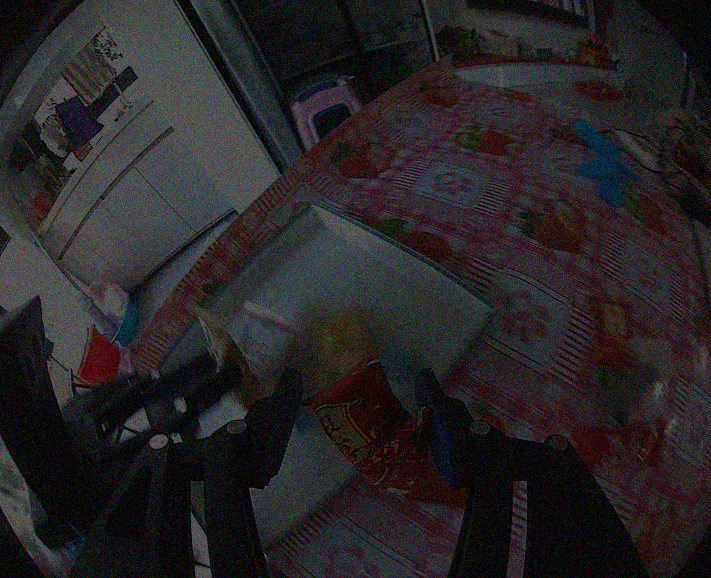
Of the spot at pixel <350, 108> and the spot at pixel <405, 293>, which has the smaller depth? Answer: spot at pixel <405, 293>
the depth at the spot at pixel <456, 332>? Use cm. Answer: 19.8
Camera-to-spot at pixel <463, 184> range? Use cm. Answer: 27.2
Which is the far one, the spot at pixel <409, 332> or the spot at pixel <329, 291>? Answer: spot at pixel <329, 291>
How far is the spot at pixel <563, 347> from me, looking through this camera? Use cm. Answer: 16.9
